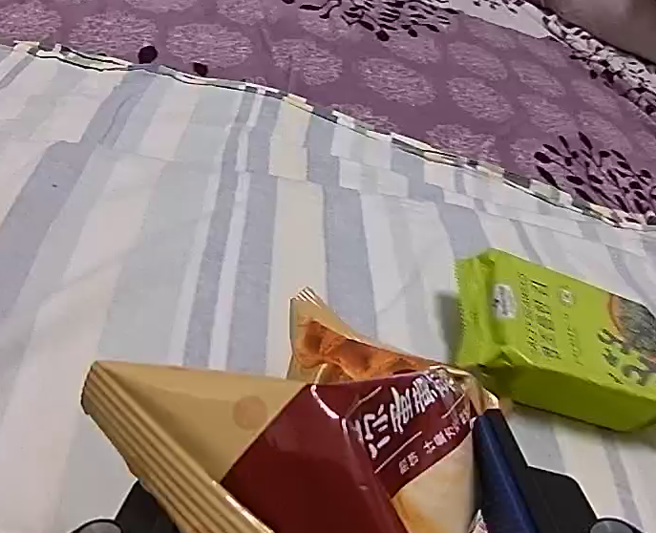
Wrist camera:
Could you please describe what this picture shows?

A tan-and-red snack packet is at the gripper in the foreground, with a bright green packet beside it on a striped cloth and a purple patterned fabric behind.

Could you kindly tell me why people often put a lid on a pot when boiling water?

A lid keeps the heat in, so the water boils faster.

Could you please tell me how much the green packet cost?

I'm sorry, but the price can't be told from the photo.

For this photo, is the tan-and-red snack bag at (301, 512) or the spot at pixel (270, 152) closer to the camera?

the tan-and-red snack bag at (301, 512)

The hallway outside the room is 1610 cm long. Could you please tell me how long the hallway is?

1610 cm.

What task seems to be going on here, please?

The gripper seems to be picking up or moving a packaged snack.

